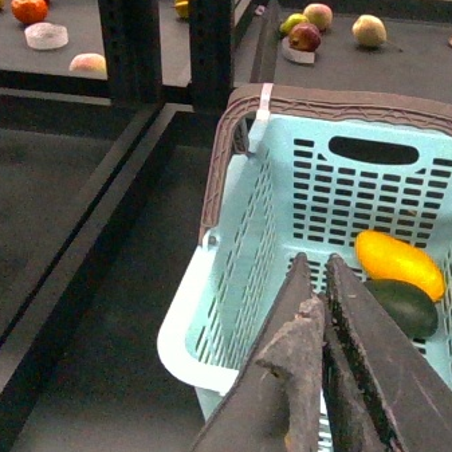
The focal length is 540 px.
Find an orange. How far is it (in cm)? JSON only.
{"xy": [28, 10], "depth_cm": 141.0}
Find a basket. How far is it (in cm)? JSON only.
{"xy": [335, 164], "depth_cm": 65.2}
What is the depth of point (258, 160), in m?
0.582
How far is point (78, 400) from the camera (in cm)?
53.9
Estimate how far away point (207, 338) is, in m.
0.415
